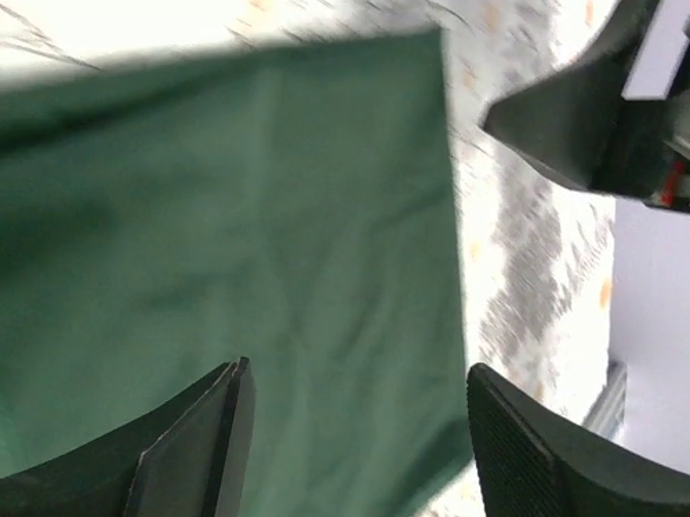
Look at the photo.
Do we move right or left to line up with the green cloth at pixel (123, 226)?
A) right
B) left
B
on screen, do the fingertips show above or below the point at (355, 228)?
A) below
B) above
A
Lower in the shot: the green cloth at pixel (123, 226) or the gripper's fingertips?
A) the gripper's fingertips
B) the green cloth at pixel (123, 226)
A
